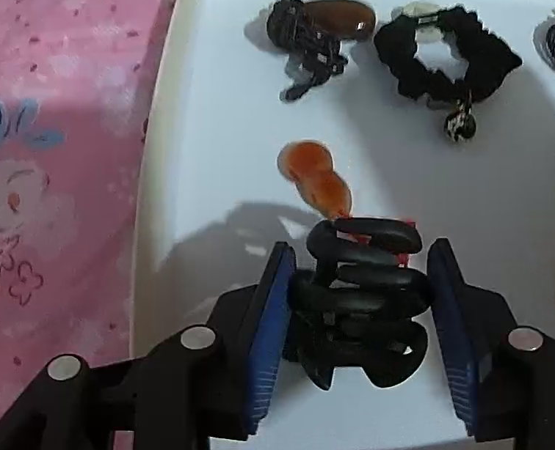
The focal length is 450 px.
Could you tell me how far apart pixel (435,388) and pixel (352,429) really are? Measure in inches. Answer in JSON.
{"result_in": 1.3}
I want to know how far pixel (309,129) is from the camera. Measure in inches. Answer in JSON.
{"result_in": 7.1}
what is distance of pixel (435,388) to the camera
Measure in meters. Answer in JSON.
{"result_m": 0.144}
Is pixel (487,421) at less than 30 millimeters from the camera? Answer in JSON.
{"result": false}
